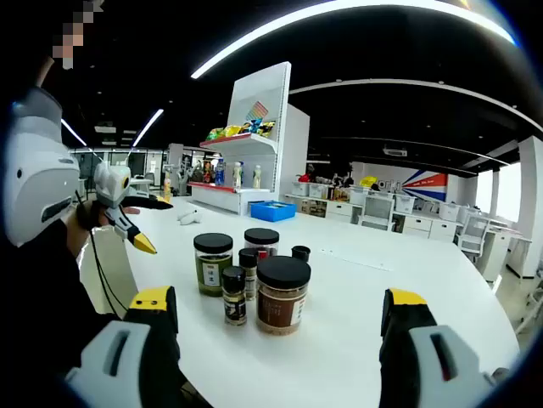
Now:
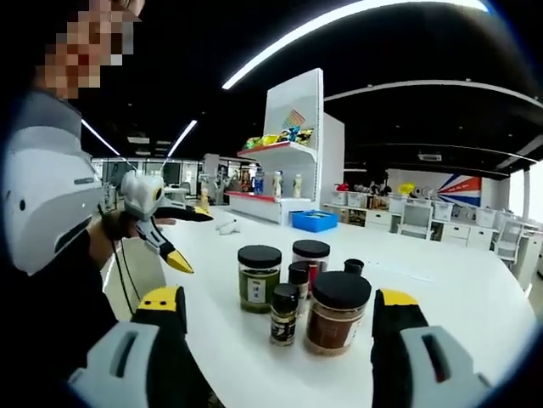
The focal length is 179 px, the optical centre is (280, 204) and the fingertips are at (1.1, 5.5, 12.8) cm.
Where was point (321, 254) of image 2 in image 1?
[271, 241]
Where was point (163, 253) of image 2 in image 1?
[130, 236]
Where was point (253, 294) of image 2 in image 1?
[208, 278]
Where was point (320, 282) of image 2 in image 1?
[263, 265]
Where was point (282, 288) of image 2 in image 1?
[230, 270]
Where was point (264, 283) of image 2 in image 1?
[217, 267]
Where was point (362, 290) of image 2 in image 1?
[302, 272]
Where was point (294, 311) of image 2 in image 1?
[242, 291]
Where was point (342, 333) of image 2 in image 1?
[286, 312]
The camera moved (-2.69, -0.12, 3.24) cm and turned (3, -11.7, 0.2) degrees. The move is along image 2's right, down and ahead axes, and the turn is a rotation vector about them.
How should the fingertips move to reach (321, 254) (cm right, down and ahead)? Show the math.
Match in image 1: (271, 241)
Lens distortion: too large to triangulate
Depth ≈ 35.3 cm
Right of the camera ≈ 8.5 cm
Down from the camera ≈ 10.3 cm
From the fingertips = (right, down, depth) - fingertips = (8.5, 10.3, 35.3) - (1.1, 5.5, 12.8) = (7.4, 4.8, 22.5) cm
Would closing now pinch that exact spot? no
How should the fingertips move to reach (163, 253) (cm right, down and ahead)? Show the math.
Match in image 1: (130, 236)
Lens distortion: too large to triangulate
Depth ≈ 21.8 cm
Right of the camera ≈ -17.5 cm
Down from the camera ≈ 7.3 cm
From the fingertips = (right, down, depth) - fingertips = (-17.5, 7.3, 21.8) - (1.1, 5.5, 12.8) = (-18.6, 1.8, 9.0) cm
Would closing now pinch that exact spot? no
